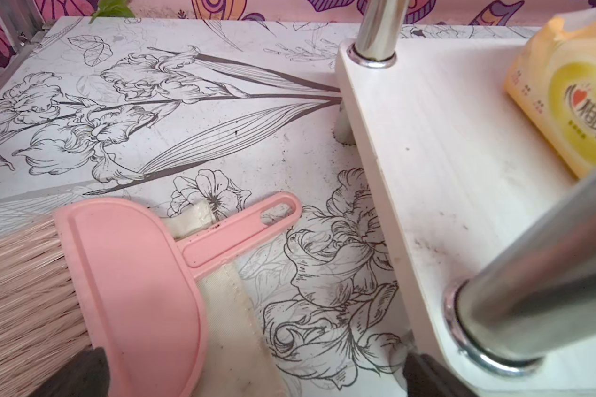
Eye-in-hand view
1. How far past the fingertips, in the pointing direction, is the pink hand brush?
0.061m.
2. Which way is the pink hand brush from the gripper, left or right?
Left.
